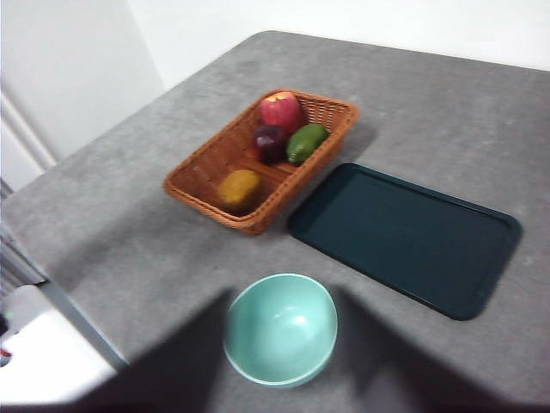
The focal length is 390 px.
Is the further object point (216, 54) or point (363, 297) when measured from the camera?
point (216, 54)

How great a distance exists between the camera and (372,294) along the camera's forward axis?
0.457 m

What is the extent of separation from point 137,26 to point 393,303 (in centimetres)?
136.3

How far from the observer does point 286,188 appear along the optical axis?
0.520 meters

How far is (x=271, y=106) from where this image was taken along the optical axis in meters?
0.636

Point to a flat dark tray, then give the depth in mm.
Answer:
(404, 237), 499 mm

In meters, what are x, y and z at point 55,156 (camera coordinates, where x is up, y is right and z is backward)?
(0.170, -0.781, -1.345)

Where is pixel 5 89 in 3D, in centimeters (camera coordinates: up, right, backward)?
(34.8, -82.5, -115.6)

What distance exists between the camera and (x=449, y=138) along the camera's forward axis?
0.613m

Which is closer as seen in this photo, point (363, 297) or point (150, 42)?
point (363, 297)

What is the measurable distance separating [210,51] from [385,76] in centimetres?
66.8

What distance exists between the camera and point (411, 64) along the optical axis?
0.780 metres

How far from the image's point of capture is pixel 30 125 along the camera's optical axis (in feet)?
4.093

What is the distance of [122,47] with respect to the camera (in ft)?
4.468

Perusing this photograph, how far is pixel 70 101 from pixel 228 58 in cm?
67.3

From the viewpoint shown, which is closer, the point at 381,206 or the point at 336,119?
the point at 381,206

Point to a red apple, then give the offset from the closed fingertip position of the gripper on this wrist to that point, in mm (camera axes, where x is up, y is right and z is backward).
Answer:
(281, 108), offset (187, -2, -509)

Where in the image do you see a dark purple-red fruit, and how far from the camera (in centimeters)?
(271, 140), 59.8 centimeters

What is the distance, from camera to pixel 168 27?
4.190 feet

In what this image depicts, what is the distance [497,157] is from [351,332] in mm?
564

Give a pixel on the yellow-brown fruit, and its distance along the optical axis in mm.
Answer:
[238,190], 545 mm

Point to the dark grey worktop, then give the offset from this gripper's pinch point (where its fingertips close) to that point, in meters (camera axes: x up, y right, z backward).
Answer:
(447, 113), offset (0.185, 0.278, -0.533)

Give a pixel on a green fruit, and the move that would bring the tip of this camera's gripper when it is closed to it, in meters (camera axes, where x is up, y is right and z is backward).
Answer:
[307, 143], offset (0.123, 0.037, -0.459)
